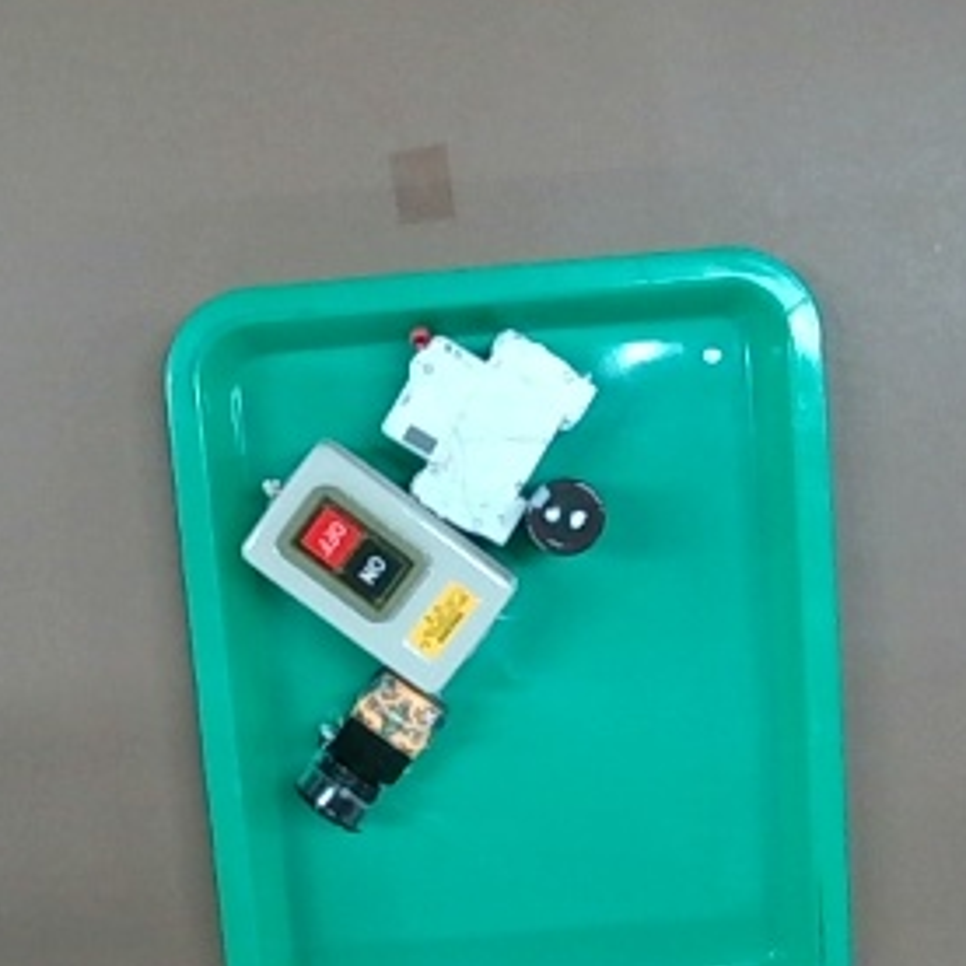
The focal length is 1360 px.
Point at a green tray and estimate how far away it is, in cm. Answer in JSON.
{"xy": [600, 869], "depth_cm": 59.6}
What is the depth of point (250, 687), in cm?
57.0
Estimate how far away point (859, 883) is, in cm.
59.8
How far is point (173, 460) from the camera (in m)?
0.577
